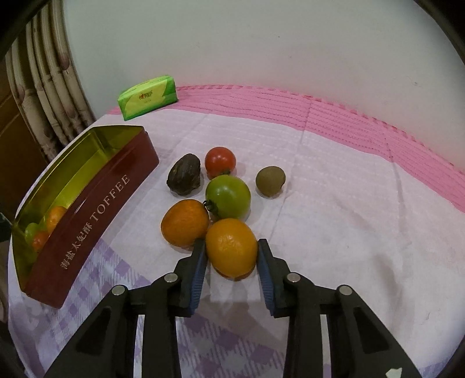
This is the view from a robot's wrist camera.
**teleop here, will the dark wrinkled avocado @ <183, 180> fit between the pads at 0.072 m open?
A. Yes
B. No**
A

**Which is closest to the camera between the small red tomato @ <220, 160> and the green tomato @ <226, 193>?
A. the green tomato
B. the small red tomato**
A

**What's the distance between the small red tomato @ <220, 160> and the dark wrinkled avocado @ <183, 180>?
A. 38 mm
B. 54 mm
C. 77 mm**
A

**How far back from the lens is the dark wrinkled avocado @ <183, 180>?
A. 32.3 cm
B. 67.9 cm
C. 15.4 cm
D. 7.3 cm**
C

